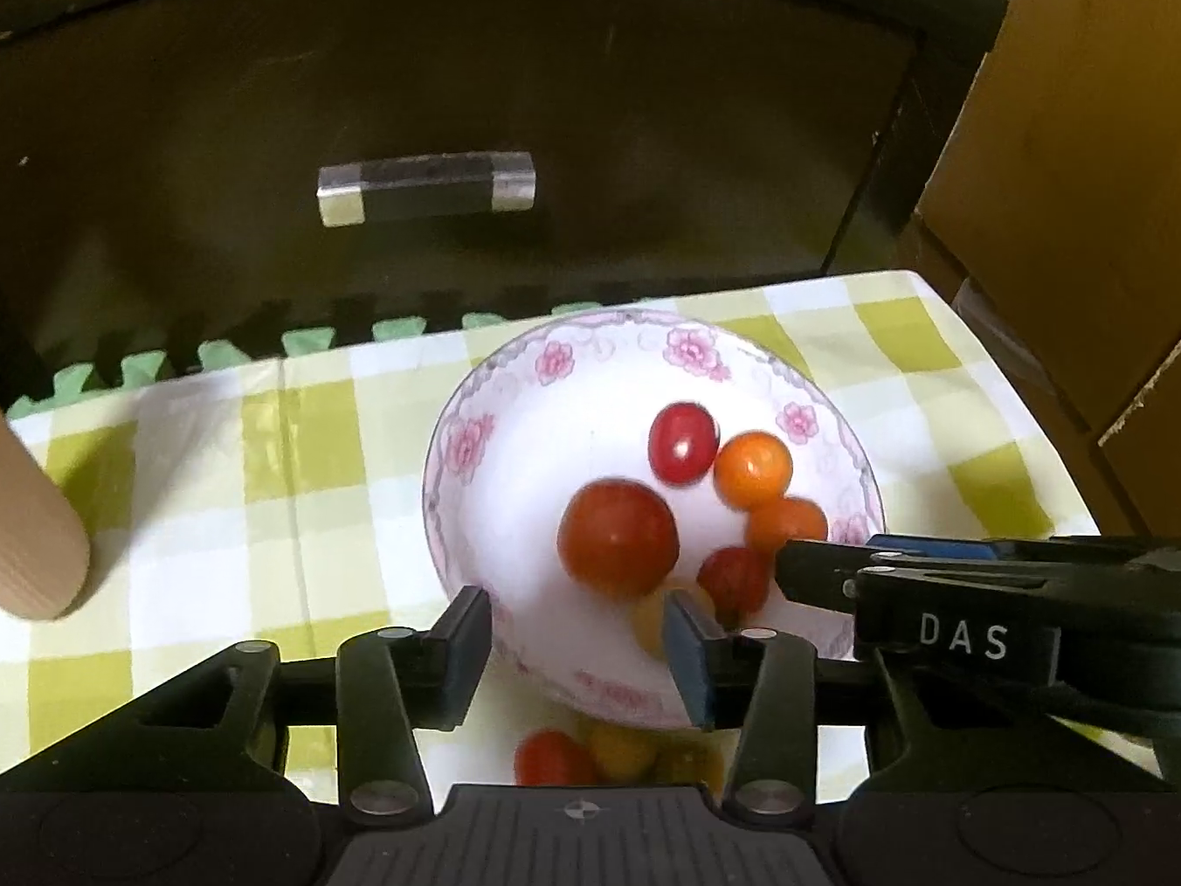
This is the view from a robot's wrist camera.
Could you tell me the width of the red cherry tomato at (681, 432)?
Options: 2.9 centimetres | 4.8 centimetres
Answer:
2.9 centimetres
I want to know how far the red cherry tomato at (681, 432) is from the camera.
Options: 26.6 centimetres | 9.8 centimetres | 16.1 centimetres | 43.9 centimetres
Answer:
26.6 centimetres
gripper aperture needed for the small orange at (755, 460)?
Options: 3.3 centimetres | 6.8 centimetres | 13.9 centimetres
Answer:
3.3 centimetres
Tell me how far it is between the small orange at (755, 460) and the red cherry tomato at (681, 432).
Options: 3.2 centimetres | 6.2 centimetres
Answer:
3.2 centimetres
